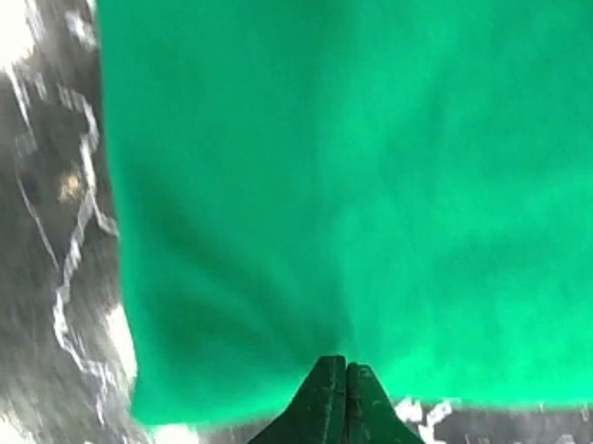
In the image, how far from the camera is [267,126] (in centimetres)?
12.8

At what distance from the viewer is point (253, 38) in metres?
0.120

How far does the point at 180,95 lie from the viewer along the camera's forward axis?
12.3 centimetres

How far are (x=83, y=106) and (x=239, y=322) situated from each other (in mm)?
53

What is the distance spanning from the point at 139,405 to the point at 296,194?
60 millimetres

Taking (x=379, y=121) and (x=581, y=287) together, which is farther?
(x=581, y=287)

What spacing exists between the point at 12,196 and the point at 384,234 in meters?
0.073

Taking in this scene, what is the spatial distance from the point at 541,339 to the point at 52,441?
12.6cm

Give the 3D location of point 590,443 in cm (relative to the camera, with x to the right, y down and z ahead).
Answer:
(10.3, 7.7, 22.1)

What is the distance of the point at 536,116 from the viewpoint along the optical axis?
0.133 metres

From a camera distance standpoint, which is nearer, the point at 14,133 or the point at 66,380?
the point at 14,133

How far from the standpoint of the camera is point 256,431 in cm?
18.4

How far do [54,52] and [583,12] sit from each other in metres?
0.094

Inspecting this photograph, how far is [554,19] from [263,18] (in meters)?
0.053

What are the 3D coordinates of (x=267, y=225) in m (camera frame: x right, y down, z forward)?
(-0.006, 0.001, 0.137)

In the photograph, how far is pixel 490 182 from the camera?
139 millimetres

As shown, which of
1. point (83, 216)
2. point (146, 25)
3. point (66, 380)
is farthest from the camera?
point (66, 380)

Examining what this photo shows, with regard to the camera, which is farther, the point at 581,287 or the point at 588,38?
the point at 581,287

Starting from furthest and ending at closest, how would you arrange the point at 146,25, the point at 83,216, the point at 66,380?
1. the point at 66,380
2. the point at 83,216
3. the point at 146,25

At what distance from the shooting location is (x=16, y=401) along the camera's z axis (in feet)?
0.533

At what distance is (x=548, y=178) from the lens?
0.457ft

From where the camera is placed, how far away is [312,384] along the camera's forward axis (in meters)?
0.124

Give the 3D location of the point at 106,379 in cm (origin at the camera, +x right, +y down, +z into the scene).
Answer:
(-4.6, 3.8, 16.4)
